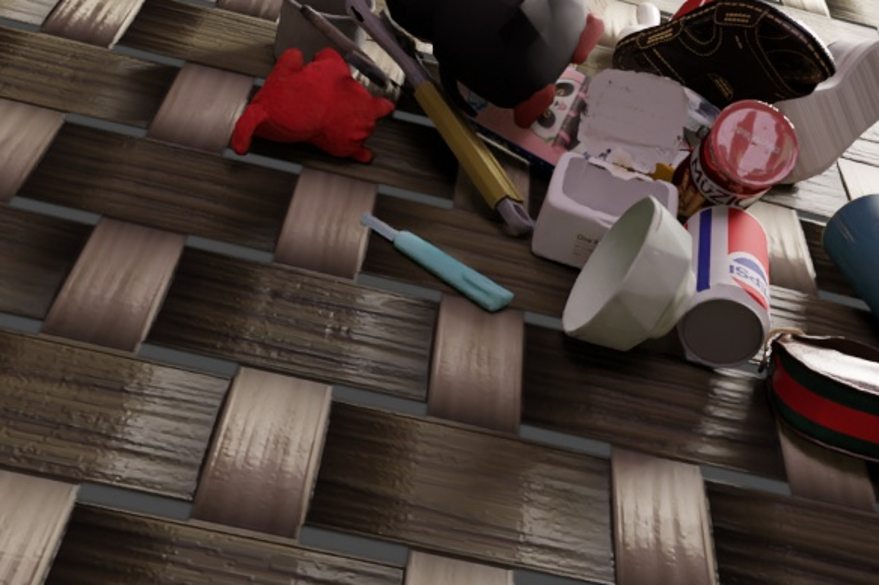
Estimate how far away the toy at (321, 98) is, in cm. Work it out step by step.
Edges: (244, 107), (394, 107)
Real size ≈ 12.0 cm
Apparent size = 394 - 244 = 150 px
Focal length ≈ 1380 px
Distance from the camera = focal length * real size / apparent size = 1380 * 12.0 / 150 = 110.4 cm
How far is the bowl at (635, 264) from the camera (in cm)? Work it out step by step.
Edges: (659, 201), (581, 340)
Real size ≈ 11.6 cm
Apparent size = sqrt((659 - 581)^2 + (340 - 201)^2) = 159 px
Distance from the camera = focal length * real size / apparent size = 1380 * 11.6 / 159 = 100.7 cm
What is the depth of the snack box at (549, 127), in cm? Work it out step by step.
Edges: (458, 109), (586, 109)
Real size ≈ 11.3 cm
Apparent size = 586 - 458 = 128 px
Distance from the camera = focal length * real size / apparent size = 1380 * 11.3 / 128 = 121.8 cm
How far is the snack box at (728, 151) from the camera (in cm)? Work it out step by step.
Edges: (678, 211), (794, 126)
Real size ≈ 11.6 cm
Apparent size = sqrt((794 - 678)^2 + (211 - 126)^2) = 144 px
Distance from the camera = focal length * real size / apparent size = 1380 * 11.6 / 144 = 111.2 cm
